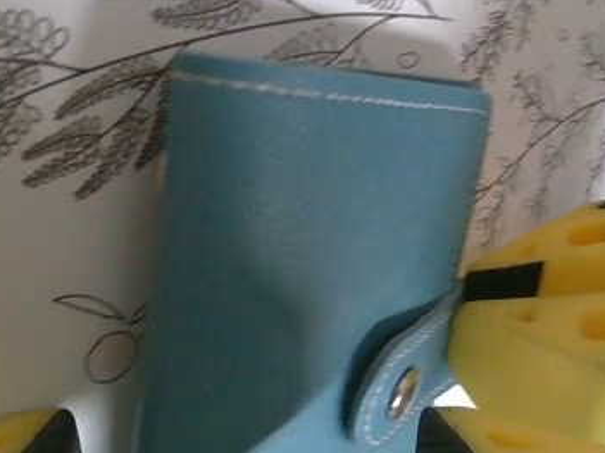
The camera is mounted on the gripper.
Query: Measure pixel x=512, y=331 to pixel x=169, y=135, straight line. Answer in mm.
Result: Around 72 mm, point to point.
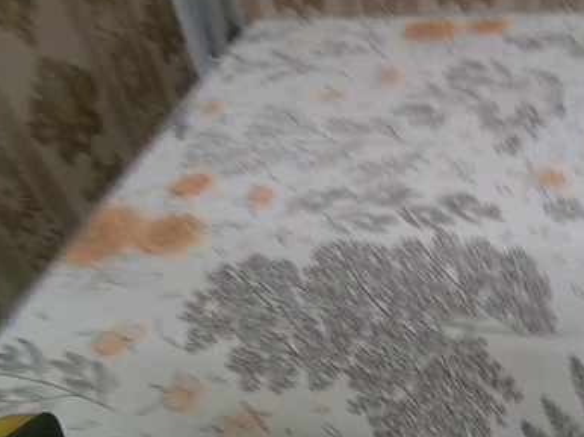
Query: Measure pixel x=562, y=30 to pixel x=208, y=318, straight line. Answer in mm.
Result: Around 305 mm, point to point.
